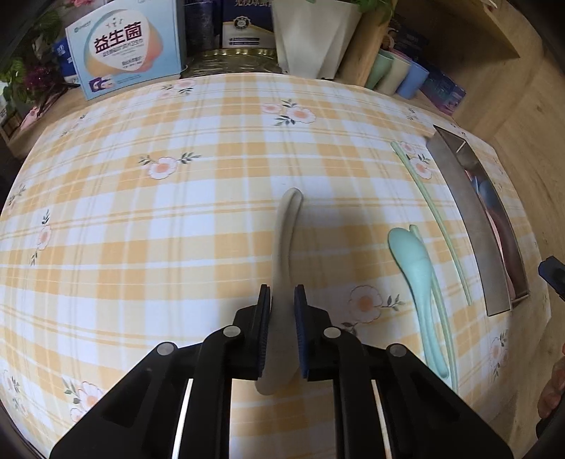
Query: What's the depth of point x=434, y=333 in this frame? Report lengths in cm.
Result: Approx. 13.9 centimeters
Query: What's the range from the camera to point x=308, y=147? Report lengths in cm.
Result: Approx. 21.6 centimeters
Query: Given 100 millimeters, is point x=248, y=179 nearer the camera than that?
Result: No
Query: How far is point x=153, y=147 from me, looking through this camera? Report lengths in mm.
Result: Approx. 192 millimeters
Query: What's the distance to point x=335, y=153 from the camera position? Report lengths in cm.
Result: Approx. 21.8 centimeters
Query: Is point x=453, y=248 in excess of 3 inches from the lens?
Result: Yes
